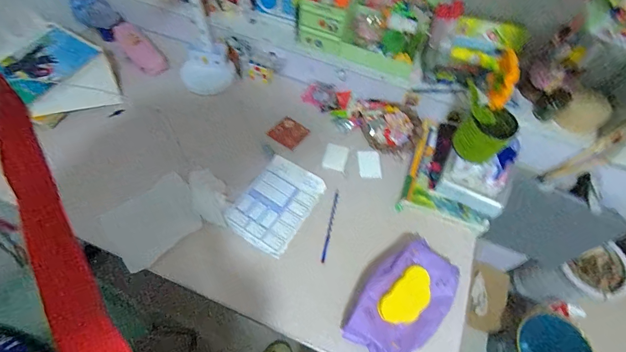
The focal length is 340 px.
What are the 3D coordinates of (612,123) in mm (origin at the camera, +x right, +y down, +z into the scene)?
(620, -109, 696)

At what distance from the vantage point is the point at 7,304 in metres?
0.36

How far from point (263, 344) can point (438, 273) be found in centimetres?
84.9

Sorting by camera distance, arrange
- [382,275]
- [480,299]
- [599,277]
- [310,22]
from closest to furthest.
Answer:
[382,275]
[310,22]
[599,277]
[480,299]

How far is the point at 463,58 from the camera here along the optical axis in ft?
2.44

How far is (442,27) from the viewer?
73.7 cm

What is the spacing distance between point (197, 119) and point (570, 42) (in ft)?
2.81

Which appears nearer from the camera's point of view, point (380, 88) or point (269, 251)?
point (269, 251)

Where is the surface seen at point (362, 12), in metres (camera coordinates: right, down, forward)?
(0.116, -0.384, 0.788)

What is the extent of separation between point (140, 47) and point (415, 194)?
2.654ft

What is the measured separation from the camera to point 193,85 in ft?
2.97

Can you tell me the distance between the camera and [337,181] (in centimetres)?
79.5

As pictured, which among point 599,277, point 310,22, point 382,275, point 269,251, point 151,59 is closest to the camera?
point 382,275

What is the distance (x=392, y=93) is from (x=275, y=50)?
0.32m

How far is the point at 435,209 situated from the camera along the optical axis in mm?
735

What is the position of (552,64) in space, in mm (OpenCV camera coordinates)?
(496, -232, 697)

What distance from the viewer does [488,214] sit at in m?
0.71

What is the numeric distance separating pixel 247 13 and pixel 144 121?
0.38 m

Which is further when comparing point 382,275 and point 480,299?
point 480,299

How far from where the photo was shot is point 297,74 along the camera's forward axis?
35.19 inches

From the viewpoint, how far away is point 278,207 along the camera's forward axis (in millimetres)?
730

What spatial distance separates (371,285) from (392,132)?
386mm
